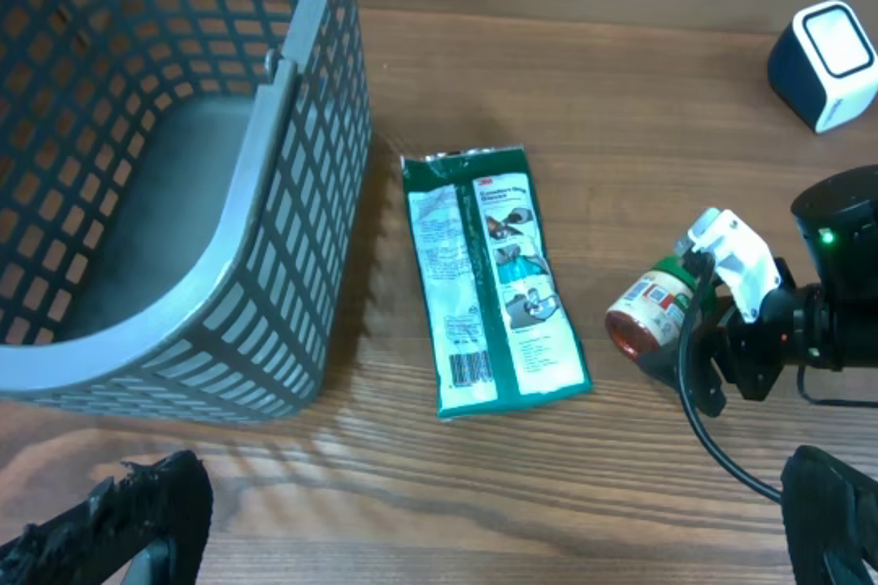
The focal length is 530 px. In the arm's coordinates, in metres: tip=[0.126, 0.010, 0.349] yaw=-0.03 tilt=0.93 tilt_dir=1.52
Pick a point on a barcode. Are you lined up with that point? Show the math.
Barcode: at (469, 364)
Spot straight below the gripper: (494, 543)
Gap right in the picture ≈ -0.025 m
Gap up in the picture ≈ 0.145 m
Picture right, in the arm's axes = (cos(yaw), sin(yaw)) = (cos(-0.03), sin(-0.03)) = (1.000, -0.030)
Picture up, in the arm's axes = (-sin(yaw), cos(yaw)) = (0.030, 1.000)
Move = gap right × picture right + gap up × picture up = -0.025 × (1.000, -0.030) + 0.145 × (0.030, 1.000) = (-0.021, 0.146) m
Goal = tip + move = (0.126, 0.010) + (-0.021, 0.146) = (0.105, 0.156) m
Distance to move = √((-0.021)² + 0.146²) = 0.148 m
Lined up (within 0.02 m)? 0.148 ≥ 0.02, so no
